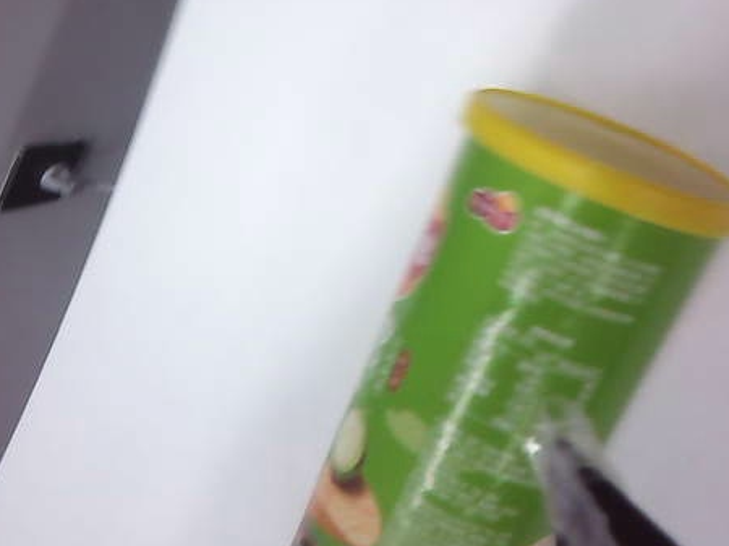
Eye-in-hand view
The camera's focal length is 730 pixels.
Q1. Starting a slow downward pan at the top of the picture, which would a viewer see before the other: the can @ x=571, y=237 or the yellow lid @ x=580, y=151?
A1. the yellow lid

Q2. Looking at a transparency of this image from the side where it reads correctly, is the yellow lid @ x=580, y=151 to the right or left?
A2. right

Q3. Is the yellow lid @ x=580, y=151 neither right of the centre nor in the exact middle of the photo?
A3. no

